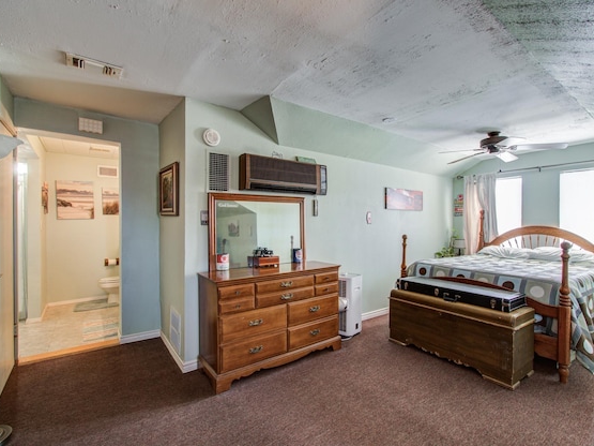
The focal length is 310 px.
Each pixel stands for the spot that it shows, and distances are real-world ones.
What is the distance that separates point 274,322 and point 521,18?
271 centimetres

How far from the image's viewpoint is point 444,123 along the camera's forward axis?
11.6ft

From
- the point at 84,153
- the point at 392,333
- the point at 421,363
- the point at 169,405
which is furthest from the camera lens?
the point at 84,153

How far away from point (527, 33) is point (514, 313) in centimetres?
209

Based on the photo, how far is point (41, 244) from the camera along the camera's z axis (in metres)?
4.55

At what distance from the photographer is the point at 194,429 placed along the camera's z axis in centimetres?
207

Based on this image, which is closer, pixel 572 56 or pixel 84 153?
pixel 572 56

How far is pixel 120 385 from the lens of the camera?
2.66 meters

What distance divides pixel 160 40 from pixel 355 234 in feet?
10.2

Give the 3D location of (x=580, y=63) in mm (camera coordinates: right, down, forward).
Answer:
(1945, -1087, 2008)

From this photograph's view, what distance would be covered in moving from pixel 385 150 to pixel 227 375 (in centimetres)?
338

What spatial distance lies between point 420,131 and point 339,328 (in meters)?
2.66

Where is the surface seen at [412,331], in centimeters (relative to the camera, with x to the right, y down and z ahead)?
(125, 117, 323)

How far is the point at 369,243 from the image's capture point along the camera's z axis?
4410mm

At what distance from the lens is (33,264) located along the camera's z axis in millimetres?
4451

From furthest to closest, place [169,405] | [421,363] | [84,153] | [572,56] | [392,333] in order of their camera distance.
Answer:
[84,153]
[392,333]
[421,363]
[169,405]
[572,56]

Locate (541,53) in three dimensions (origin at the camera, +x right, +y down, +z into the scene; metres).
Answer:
(1.61, -1.12, 1.95)

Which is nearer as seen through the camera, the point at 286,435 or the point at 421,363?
the point at 286,435

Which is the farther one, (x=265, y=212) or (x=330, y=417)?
(x=265, y=212)

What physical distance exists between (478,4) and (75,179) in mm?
5952

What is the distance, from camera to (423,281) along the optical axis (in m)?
3.33

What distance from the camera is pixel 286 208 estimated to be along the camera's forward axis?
354 cm

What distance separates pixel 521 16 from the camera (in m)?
1.58
